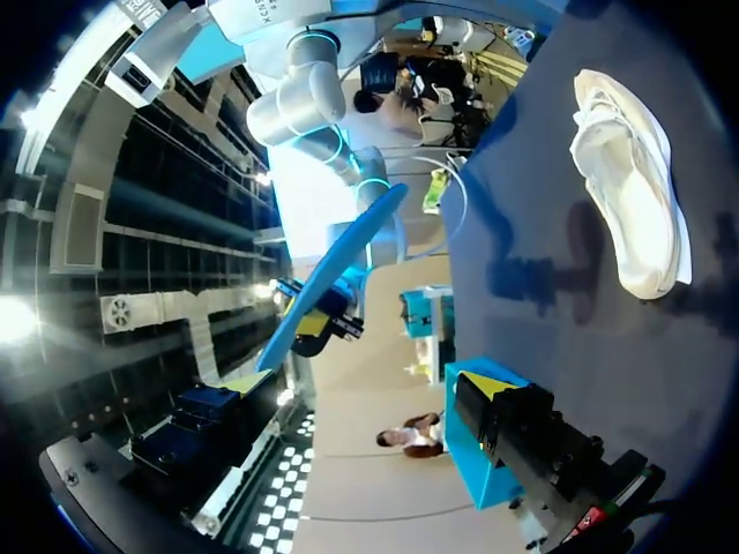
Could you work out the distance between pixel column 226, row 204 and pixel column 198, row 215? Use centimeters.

Roughly 99.4 centimeters.

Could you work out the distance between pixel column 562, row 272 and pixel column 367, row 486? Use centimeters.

Roughly 227.9 centimeters.

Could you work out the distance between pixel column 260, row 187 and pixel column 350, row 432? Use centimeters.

Roughly 617.9 centimeters.

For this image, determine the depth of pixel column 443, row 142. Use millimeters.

Approximately 1867 millimeters.

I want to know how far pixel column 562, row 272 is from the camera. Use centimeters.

I'd say 33.7 centimeters.

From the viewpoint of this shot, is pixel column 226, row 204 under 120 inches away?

nope

